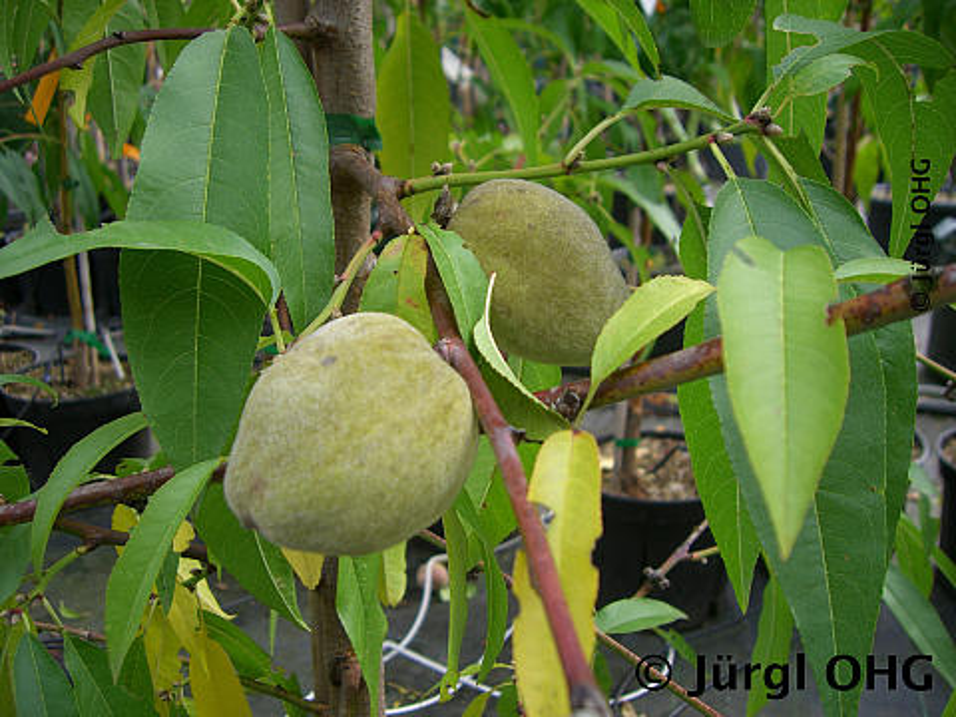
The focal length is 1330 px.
Q1. For this image, is the camera closer to the thin twig at (670, 562) or not, when compared with point (504, 303)? Answer yes or no.
A1. No.

Q2. Which is the far one, the small unripe fruit at (351, 439) or the yellow leaf at (162, 650)?
A2. The yellow leaf.

Q3. At what distance from the camera does the elongated pointed leaf at (196, 291) appear? Round it.
A3. 0.31 m.

Q4. I'd like the distance from the camera to point (851, 524). Round it.
A4. 0.29 m.

Q5. How far into the scene is point (253, 156), counting from the camera? Round it.
A5. 0.32 m.

Q6. depth from camera for point (831, 512)
Round it.
A6. 0.29 m.

Q7. Determine the distance from the yellow leaf at (162, 650) to the small unripe fruit at (351, 439). Round it.
A7. 0.16 m.

